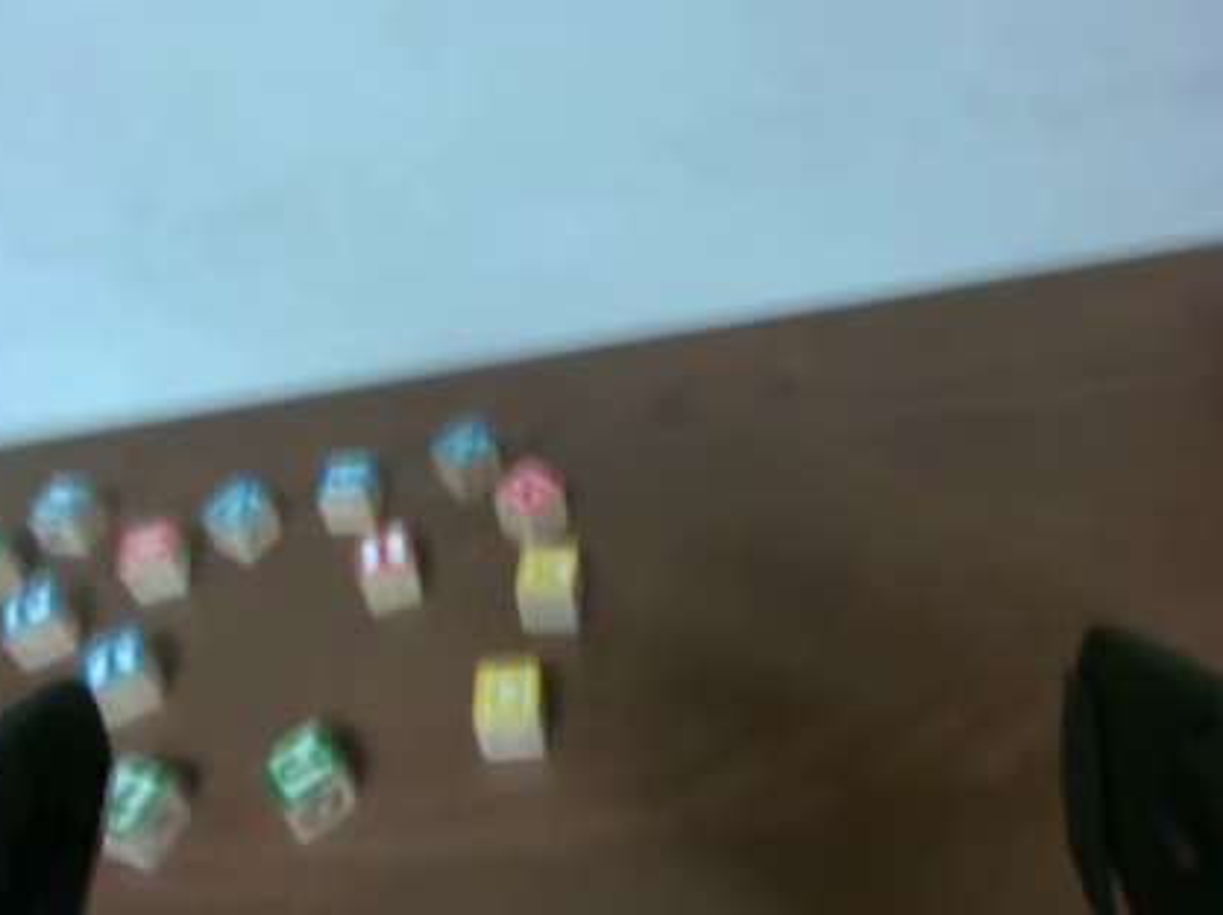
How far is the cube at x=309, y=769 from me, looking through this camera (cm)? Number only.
42.2
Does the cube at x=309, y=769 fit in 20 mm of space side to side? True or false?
False.
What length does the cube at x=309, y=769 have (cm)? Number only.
4.6
